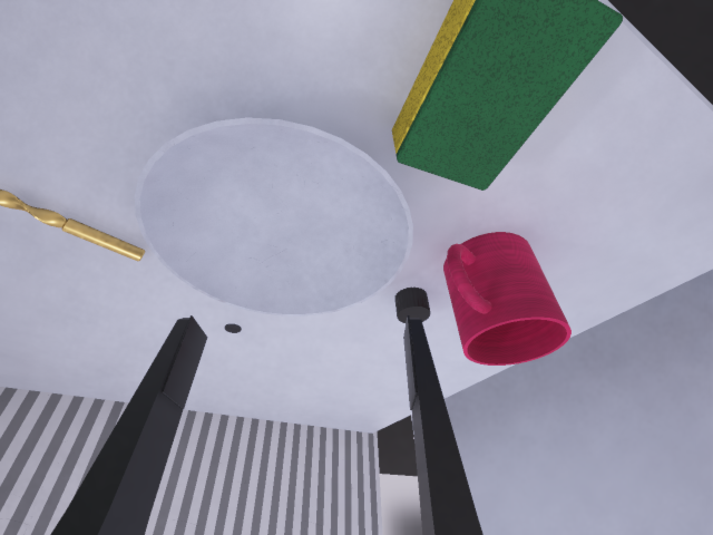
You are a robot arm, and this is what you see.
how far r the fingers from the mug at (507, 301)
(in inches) 6.5 in from the fingertips.
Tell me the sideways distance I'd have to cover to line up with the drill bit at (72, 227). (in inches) About 7.6 in to the left.
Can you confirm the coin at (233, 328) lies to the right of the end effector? Nope
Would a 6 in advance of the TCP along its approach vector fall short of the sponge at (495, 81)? Nope
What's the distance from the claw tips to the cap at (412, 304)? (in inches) Approximately 8.0 in.
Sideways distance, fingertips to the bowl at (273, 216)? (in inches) Maybe 1.7 in to the left.
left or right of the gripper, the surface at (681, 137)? For the surface at (681, 137), it's right.
